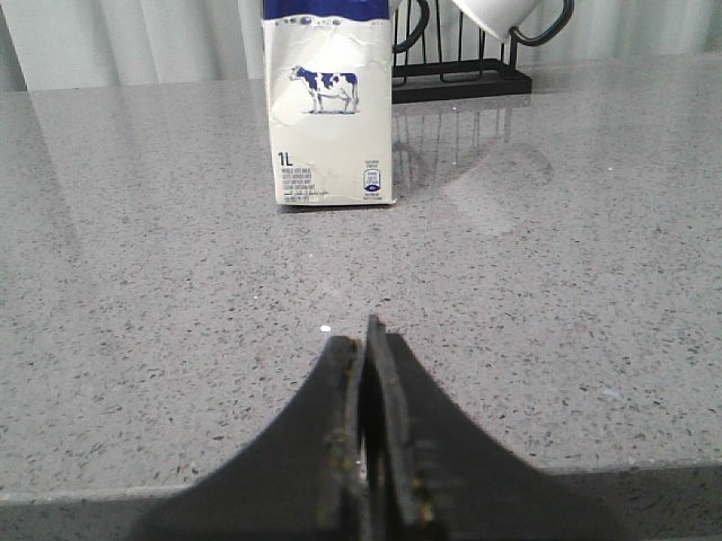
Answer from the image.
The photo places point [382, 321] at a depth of 0.244 m.
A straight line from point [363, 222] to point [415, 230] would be 0.033 m long.
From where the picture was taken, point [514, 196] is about 0.356 m away.
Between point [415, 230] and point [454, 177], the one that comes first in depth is point [415, 230].
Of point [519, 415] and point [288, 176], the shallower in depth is point [519, 415].
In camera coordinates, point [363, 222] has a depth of 0.333 m.
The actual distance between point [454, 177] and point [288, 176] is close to 0.123 m.
